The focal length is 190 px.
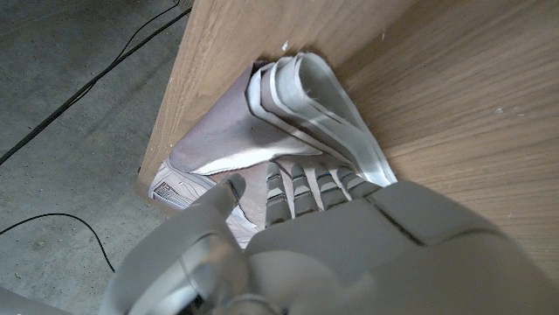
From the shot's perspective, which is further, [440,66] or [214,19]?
[214,19]

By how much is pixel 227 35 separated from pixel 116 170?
2.670ft

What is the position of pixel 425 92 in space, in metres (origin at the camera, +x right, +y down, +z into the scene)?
(0.095, -0.041, 0.123)

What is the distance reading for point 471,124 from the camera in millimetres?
126

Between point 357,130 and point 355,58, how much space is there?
4.5 cm

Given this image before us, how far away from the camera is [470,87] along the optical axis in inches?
4.42

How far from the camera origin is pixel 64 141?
649 mm

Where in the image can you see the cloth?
(263, 131)

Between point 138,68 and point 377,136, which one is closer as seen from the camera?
point 377,136

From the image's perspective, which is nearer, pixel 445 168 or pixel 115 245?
pixel 445 168

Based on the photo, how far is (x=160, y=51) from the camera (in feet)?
2.83

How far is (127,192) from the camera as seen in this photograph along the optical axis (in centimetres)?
74.7

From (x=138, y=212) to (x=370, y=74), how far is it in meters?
0.91

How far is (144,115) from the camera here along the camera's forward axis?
0.81 m

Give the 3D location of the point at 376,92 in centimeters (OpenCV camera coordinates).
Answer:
(7.0, -4.5, 13.6)

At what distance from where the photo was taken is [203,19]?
15.1cm

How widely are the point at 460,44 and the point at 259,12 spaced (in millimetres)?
116

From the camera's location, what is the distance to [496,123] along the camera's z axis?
4.70 inches
